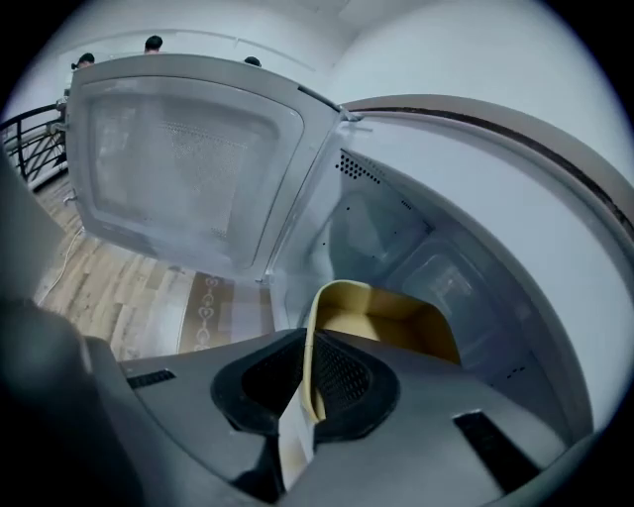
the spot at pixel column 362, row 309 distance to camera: 15.3 cm
